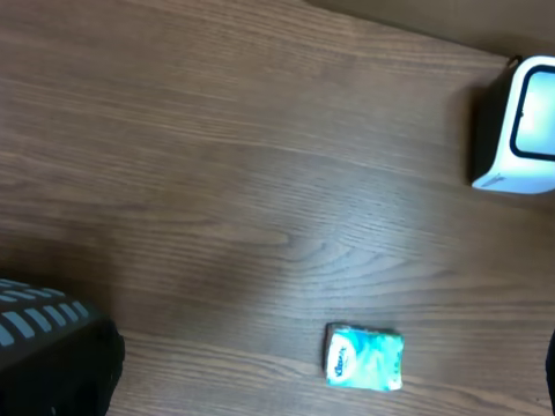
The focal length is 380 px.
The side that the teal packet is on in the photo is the right.
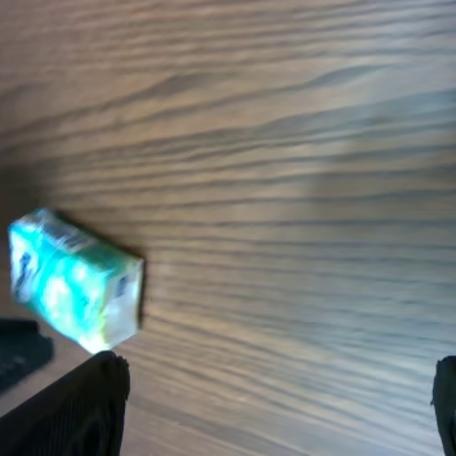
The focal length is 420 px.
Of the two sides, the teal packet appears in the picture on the left.
